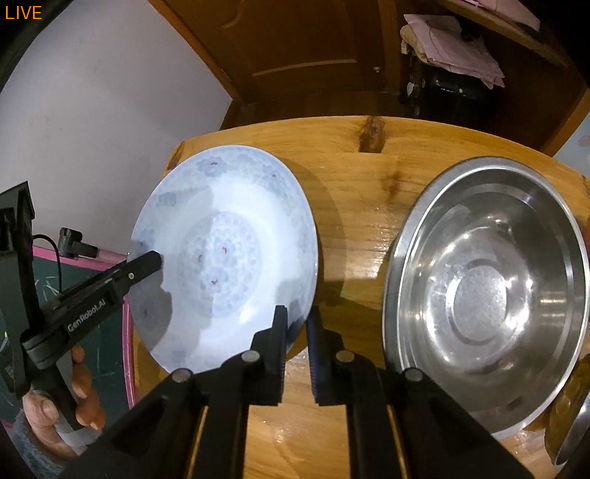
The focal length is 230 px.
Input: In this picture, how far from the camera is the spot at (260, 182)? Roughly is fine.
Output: About 151 mm.
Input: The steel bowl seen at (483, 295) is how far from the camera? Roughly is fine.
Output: About 102 mm.
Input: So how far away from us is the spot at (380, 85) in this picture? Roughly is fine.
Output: About 836 mm.
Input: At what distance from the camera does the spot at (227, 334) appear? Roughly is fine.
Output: About 151 mm.
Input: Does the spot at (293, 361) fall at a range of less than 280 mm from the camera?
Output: Yes.
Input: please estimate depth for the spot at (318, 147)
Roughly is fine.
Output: About 162 mm.
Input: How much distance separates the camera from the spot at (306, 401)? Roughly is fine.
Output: About 129 mm.
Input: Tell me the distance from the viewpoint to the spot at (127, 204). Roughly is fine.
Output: About 637 mm.
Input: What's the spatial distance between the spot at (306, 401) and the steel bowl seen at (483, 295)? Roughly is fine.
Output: About 134 mm.
